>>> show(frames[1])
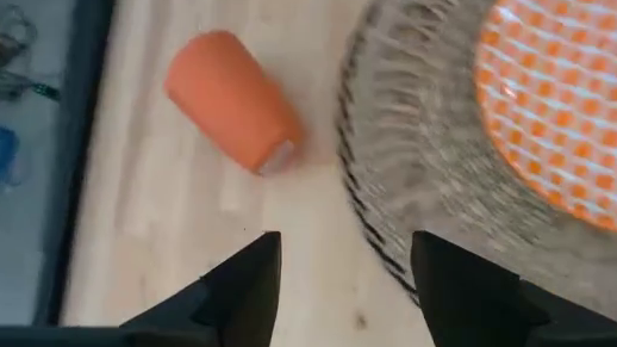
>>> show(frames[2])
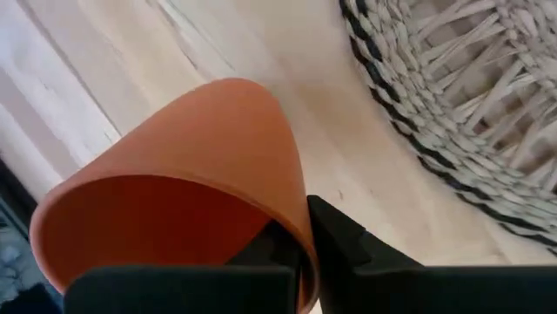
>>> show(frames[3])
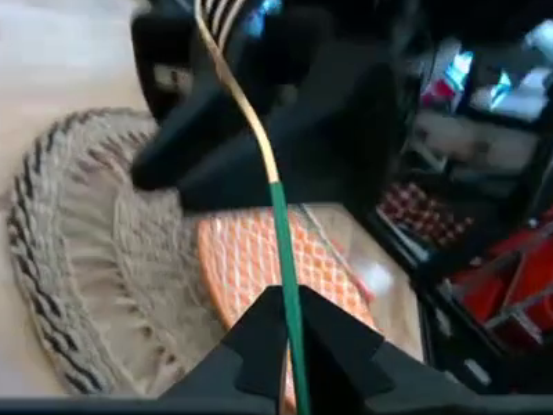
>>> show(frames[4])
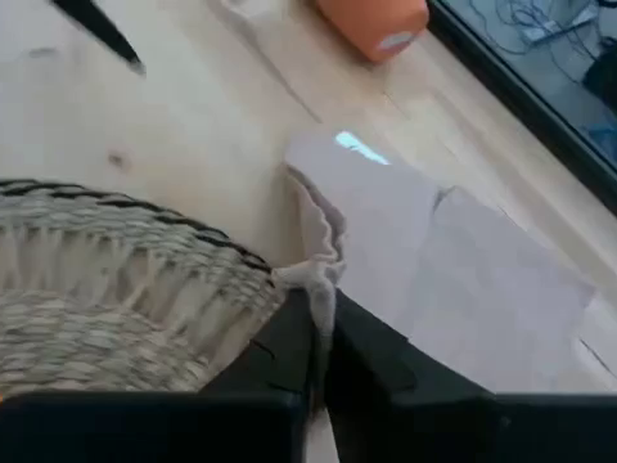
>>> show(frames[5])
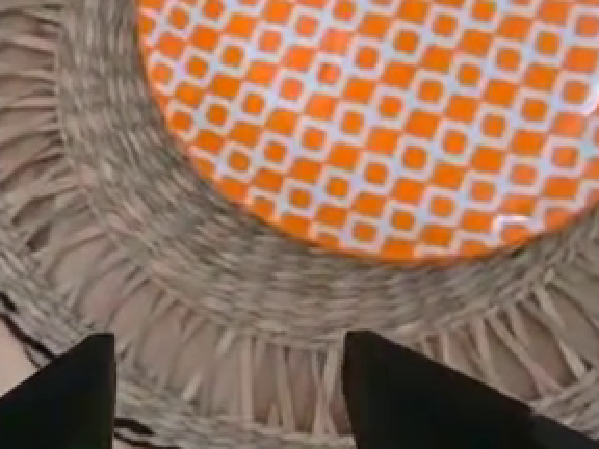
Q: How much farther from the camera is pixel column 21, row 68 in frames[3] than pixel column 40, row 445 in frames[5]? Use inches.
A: 10.5
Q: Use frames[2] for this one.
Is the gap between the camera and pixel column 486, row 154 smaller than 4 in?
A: no
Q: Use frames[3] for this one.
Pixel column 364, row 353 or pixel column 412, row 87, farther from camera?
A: pixel column 412, row 87
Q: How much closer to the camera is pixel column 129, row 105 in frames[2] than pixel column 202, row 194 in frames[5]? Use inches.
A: 3.0
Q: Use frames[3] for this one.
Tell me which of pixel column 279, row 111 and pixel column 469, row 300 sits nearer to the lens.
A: pixel column 279, row 111
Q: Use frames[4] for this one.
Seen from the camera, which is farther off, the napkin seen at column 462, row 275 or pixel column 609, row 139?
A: pixel column 609, row 139
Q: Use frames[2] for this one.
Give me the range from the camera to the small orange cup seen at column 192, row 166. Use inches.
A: 2.7
